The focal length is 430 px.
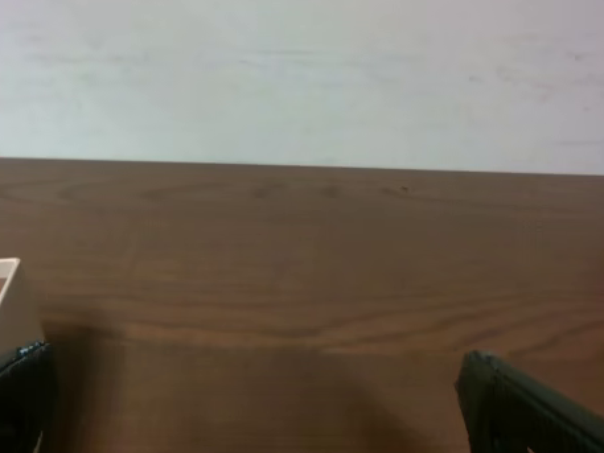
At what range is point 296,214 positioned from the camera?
0.497 m

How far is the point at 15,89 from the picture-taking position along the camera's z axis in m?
0.517

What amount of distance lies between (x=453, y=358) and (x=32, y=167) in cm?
56.8

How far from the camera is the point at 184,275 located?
38.8cm

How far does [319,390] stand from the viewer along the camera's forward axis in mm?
296

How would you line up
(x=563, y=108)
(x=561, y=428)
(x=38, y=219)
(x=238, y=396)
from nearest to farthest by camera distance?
1. (x=561, y=428)
2. (x=238, y=396)
3. (x=38, y=219)
4. (x=563, y=108)

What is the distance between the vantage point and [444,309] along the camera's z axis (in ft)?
1.242

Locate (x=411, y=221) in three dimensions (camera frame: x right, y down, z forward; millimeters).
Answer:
(122, -6, 500)

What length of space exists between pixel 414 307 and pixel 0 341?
0.303 m

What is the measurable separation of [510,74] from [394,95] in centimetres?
14.1

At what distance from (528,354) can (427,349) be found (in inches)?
2.94

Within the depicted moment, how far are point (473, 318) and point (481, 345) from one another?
0.095ft

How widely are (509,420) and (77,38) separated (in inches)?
22.84

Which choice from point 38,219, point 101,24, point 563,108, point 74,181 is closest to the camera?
point 38,219

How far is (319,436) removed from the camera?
26.7 cm

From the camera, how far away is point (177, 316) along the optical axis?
343 millimetres

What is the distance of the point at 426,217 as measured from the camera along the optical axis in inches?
20.12

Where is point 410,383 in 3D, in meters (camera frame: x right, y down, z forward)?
(0.074, 0.109, 0.308)

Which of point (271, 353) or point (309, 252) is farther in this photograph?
point (309, 252)

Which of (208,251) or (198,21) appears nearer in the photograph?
(208,251)

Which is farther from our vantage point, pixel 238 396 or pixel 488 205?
pixel 488 205

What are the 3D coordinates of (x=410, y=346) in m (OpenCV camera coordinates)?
(0.081, 0.091, 0.338)

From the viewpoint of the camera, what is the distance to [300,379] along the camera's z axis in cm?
30.2
